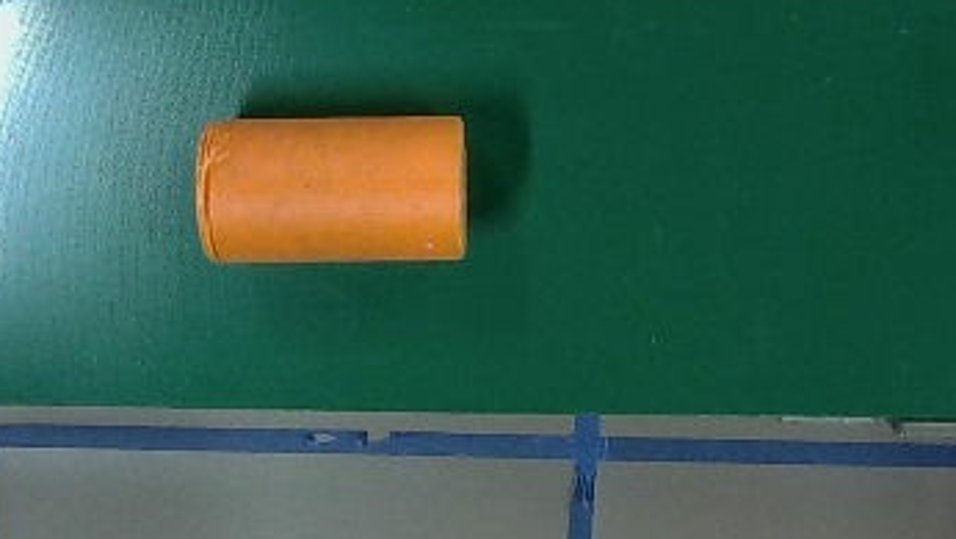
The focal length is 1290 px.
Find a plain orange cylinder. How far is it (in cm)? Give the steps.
Pixel: (291, 189)
Endpoints: (197, 189), (465, 189)
Size in the image = 465 − 197 = 268 px
Physical size ≈ 8.1 cm
Distance from the camera = focal length × physical size / size in the image = 1290 × 8.1 / 268 = 39.0 cm
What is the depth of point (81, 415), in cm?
51.0
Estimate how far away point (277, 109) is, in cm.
42.1
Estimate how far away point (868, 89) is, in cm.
41.6
